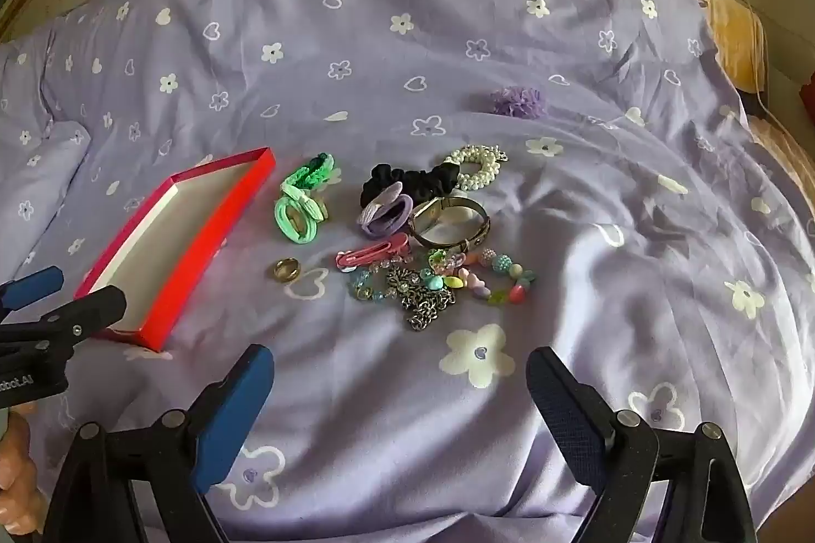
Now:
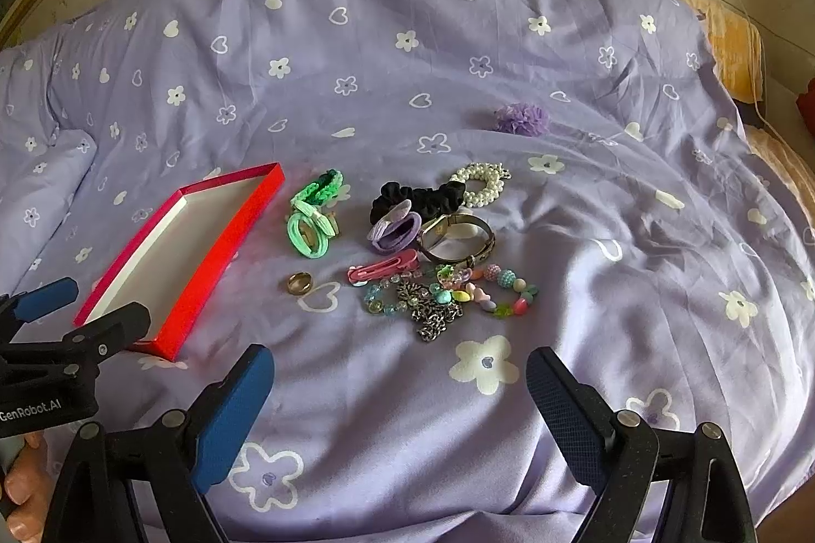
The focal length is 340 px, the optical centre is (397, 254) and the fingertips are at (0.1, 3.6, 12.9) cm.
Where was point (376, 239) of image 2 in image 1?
[366, 223]
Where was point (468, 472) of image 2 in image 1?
[460, 472]
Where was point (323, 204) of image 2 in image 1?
[313, 189]
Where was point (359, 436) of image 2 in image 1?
[345, 431]
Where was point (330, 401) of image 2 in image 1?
[315, 394]
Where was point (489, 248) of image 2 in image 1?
[484, 232]
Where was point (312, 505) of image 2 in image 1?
[295, 504]
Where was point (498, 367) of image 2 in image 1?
[492, 359]
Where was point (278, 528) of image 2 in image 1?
[259, 527]
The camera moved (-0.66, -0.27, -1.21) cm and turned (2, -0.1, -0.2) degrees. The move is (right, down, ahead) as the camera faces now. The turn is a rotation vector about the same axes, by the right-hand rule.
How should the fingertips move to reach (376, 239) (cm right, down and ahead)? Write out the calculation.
Same point in image 1: (366, 223)
Lens distortion: small
Without the rotation = (366, 223) rotated by (-2, 0.1, 0.2) degrees = (367, 235)
Disparity in x = 367 - 376 = -9 px, too small to triangulate
Depth by eye ≈ 28.4 cm
Right of the camera = (x - centre x) × depth / focal length = (376 - 397) × 28.4 / 340 = -1.8 cm
Down from the camera = (y - centre y) × depth / focal length = (239 - 254) × 28.4 / 340 = -1.3 cm
From the fingertips = (right, down, depth) - fingertips = (-1.8, -1.3, 28.4) - (0.1, 3.6, 12.9) = (-1.9, -4.9, 15.5) cm
Between the fingers? no
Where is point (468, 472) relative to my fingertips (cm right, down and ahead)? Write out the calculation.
Same point in image 1: (460, 472)
Lens distortion: too large to triangulate
Depth by eye ≈ 14.4 cm
Right of the camera ≈ 3.6 cm
Down from the camera ≈ 11.1 cm
From the fingertips = (right, down, depth) - fingertips = (3.6, 11.1, 14.4) - (0.1, 3.6, 12.9) = (3.5, 7.5, 1.5) cm
Between the fingers? no
